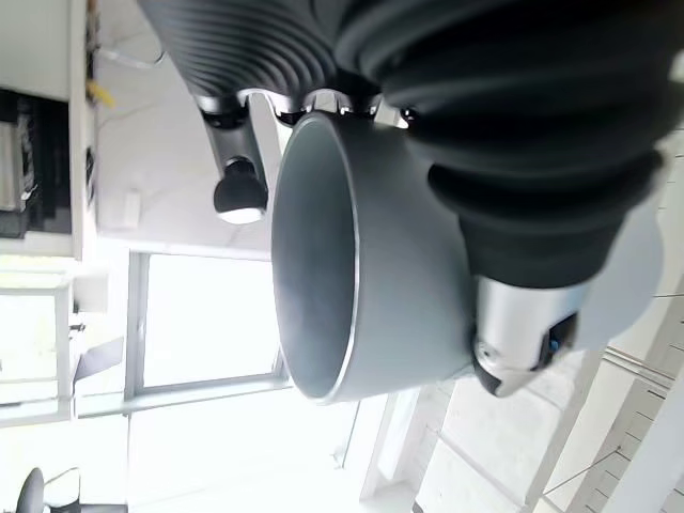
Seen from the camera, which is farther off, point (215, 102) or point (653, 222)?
Point (653, 222)
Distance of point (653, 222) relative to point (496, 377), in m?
About 0.101 m
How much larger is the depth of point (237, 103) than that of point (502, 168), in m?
About 0.041 m
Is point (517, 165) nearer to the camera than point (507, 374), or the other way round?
Point (517, 165)
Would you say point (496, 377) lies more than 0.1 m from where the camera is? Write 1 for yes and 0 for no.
0
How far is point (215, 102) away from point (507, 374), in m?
About 0.102 m
